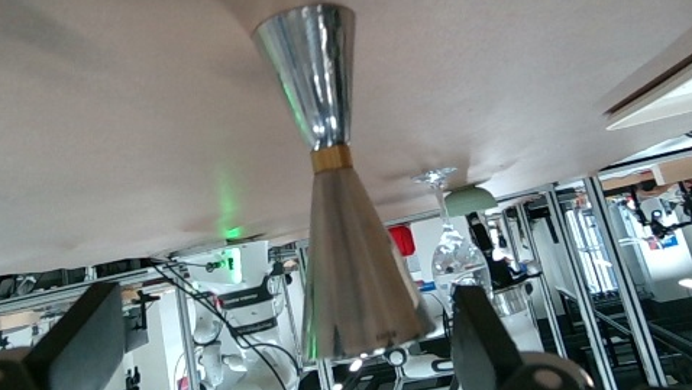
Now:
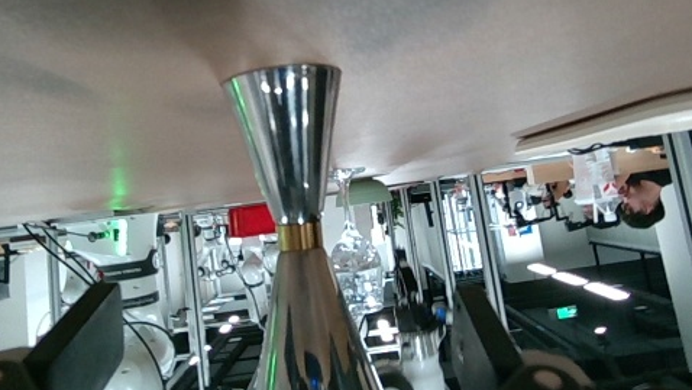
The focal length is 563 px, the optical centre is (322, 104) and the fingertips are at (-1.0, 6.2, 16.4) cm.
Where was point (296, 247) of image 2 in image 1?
[327, 167]
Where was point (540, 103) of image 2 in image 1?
[618, 45]
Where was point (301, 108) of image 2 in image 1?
[320, 43]
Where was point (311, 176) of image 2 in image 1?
[336, 106]
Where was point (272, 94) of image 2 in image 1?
[292, 34]
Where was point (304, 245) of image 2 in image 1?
[335, 165]
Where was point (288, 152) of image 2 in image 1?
[312, 85]
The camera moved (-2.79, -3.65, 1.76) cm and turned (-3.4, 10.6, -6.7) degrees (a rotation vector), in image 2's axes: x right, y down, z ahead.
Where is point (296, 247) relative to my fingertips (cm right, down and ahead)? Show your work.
Same point in image 1: (327, 167)
Lens distortion: small
Without the rotation = (327, 167) rotated by (3.4, -10.6, 6.7) degrees = (217, 128)
Parallax in y = 128 - 247 = -119 px
Pixels from centre = 128 - 104 = 24 px
Depth = (focal length * move down - pixels from centre * move ahead) / parallax = (563 * (-3.65) - 24 * 1.76) / (-119) = (-2054.95 - 42.24) / (-119) = -2097.19 / (-119) = 17.6 cm
Right of the camera = (x - centre x) * depth / focal length = (296 - 322) * 17.6 / 563 = -0.8 cm
Down from the camera = (y - centre y) * depth / focal length = (247 - 104) * 17.6 / 563 = 4.5 cm
Offset = (right, down, depth) - fingertips = (-0.8, 4.5, 17.6) - (-1.0, 6.2, 16.4) = (0.2, -1.7, 1.2) cm
Between the fingers? maybe
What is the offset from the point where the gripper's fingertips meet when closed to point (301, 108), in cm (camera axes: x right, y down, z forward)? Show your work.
Same point in image 1: (320, 43)
Lens distortion: small
Without the rotation = (320, 43) rotated by (3.4, -10.6, 6.7) degrees = (224, 2)
Parallax in y = 2 - 108 = -106 px
Pixels from centre = 2 - 104 = -102 px
Depth = (focal length * move down - pixels from centre * move ahead) / parallax = (563 * (-3.65) - (-102) * 1.76) / (-106) = (-2054.95 - (-179.52)) / (-106) = -1875.43 / (-106) = 17.7 cm
Right of the camera = (x - centre x) * depth / focal length = (301 - 322) * 17.7 / 563 = -0.7 cm
Down from the camera = (y - centre y) * depth / focal length = (108 - 104) * 17.7 / 563 = 0.1 cm
Offset = (right, down, depth) - fingertips = (-0.7, 0.1, 17.7) - (-1.0, 6.2, 16.4) = (0.3, -6.1, 1.3) cm
Between the fingers? no
